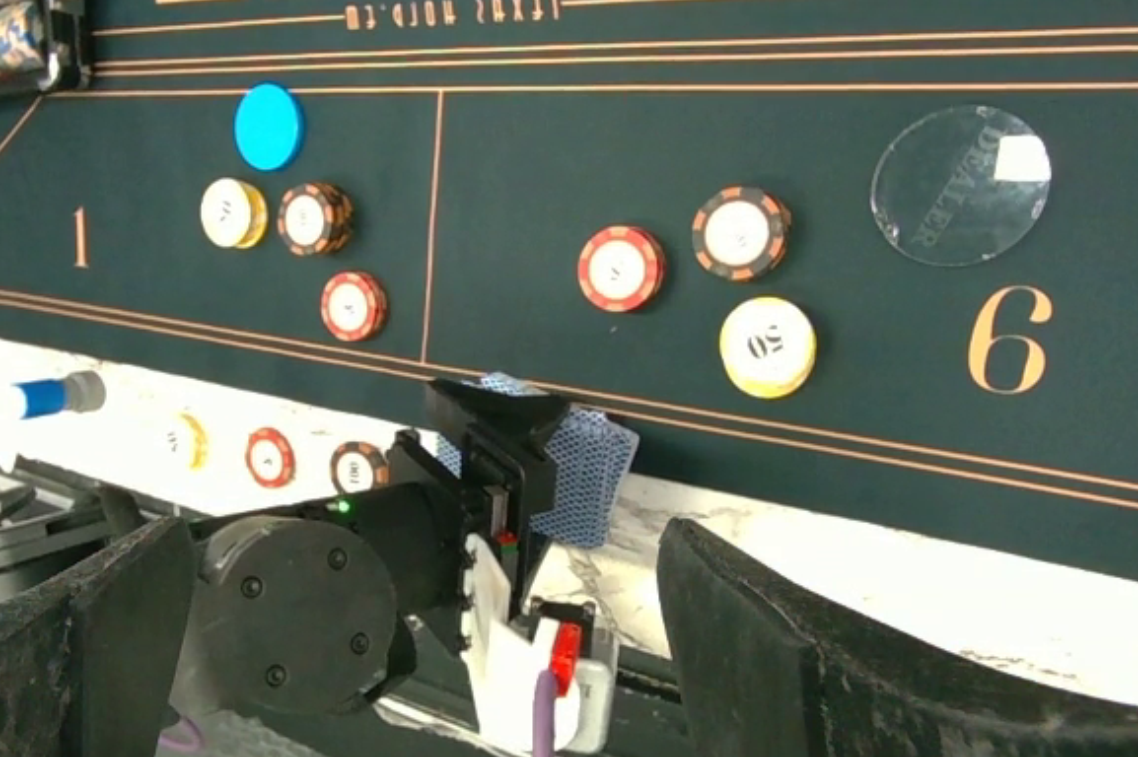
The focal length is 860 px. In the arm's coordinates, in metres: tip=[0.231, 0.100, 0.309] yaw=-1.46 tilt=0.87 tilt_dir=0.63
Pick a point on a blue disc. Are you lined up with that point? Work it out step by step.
Blue disc: at (271, 115)
Where the gripper would land if lowered straight down: (762, 383)
Gap right in the image ≈ -0.291 m
Gap up in the image ≈ 0.151 m
Image right, in the arm's axes = (cos(yaw), sin(yaw)) = (cos(-1.46), sin(-1.46)) = (0.111, -0.994)
Image up, in the arm's axes = (-sin(yaw), cos(yaw)) = (0.994, 0.111)
Move = gap right · image right + gap up · image up = -0.291 · (0.111, -0.994) + 0.151 · (0.994, 0.111) = (0.118, 0.306) m
New position = tip + move = (0.231, 0.100) + (0.118, 0.306) = (0.349, 0.406) m
Distance to move = √(0.118² + 0.306²) = 0.328 m
Lined up (within 0.02 m)? 0.328 ≥ 0.02, so no
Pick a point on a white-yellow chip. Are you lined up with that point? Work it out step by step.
White-yellow chip: at (770, 342)
Where the gripper would land if lowered straight down: (762, 383)
Gap right in the image ≈ 0.003 m
Gap up in the image ≈ 0.019 m
Image right, in the arm's axes = (cos(yaw), sin(yaw)) = (cos(-1.46), sin(-1.46)) = (0.111, -0.994)
Image up, in the arm's axes = (-sin(yaw), cos(yaw)) = (0.994, 0.111)
Move = gap right · image right + gap up · image up = 0.003 · (0.111, -0.994) + 0.019 · (0.994, 0.111) = (0.019, -0.001) m
New position = tip + move = (0.231, 0.100) + (0.019, -0.001) = (0.250, 0.099) m
Distance to move = √(0.019² + (-0.001)²) = 0.019 m
Lined up (within 0.02 m)? 0.019 < 0.02, so yes
